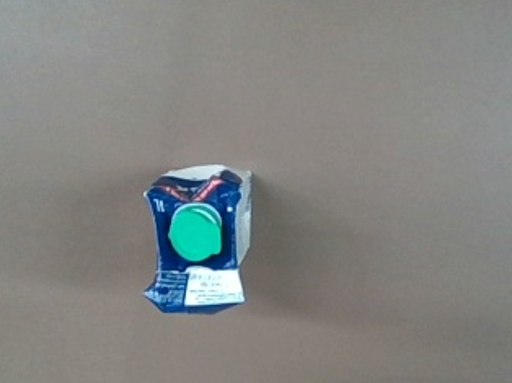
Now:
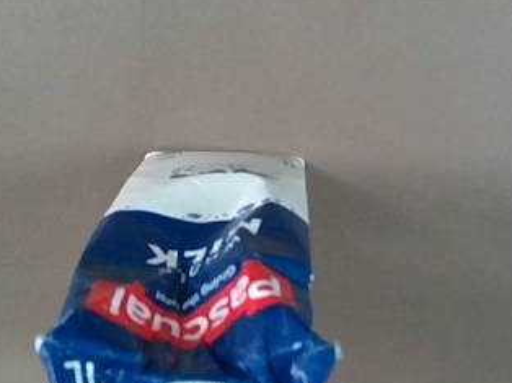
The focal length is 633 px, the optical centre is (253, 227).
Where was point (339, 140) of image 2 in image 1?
[269, 161]
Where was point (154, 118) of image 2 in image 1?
[171, 153]
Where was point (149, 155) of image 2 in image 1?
[169, 171]
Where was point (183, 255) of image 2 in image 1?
[190, 184]
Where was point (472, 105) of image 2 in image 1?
[335, 140]
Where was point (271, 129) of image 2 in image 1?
[232, 156]
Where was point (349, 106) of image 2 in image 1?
[272, 143]
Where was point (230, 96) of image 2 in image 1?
[211, 140]
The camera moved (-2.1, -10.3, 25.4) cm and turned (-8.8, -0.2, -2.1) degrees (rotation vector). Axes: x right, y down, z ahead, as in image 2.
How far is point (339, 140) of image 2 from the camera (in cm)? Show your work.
In image 1: (269, 161)
Lens distortion: small
With the camera's turn undone = (269, 161) rotated by (8.8, 0.2, 2.1) degrees = (276, 61)
Disparity in y = 61 − 140 = -79 px
Pixels from centre = 61 − 227 = -166 px
Depth = (focal length × move down − pixels from centre × move ahead) / disparity = (633 × (-10.3) − (-166) × 25.4) / (-79) = (-6519.9 − (-4216.4)) / (-79) = -2303.5 / (-79) = 29.2 cm
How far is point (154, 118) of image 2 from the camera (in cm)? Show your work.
In image 1: (171, 153)
Lens distortion: small
With the camera's turn undone = (171, 153) rotated by (8.8, 0.2, 2.1) degrees = (175, 49)
Disparity in y = 49 − 118 = -69 px
Pixels from centre = 49 − 227 = -178 px
Depth = (focal length × move down − pixels from centre × move ahead) / disparity = (633 × (-10.3) − (-178) × 25.4) / (-69) = (-6519.9 − (-4521.2)) / (-69) = -1998.7 / (-69) = 29.0 cm
